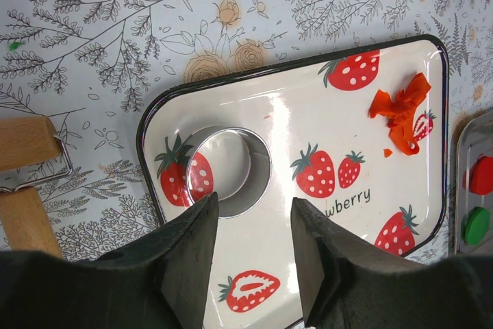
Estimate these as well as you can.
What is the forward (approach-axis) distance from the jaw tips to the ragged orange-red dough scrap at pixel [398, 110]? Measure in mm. 174
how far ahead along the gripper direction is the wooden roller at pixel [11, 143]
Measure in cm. 3.5
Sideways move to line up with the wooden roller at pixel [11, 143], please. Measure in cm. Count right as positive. -13.8
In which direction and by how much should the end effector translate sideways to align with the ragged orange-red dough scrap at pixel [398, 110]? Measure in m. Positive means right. 0.156
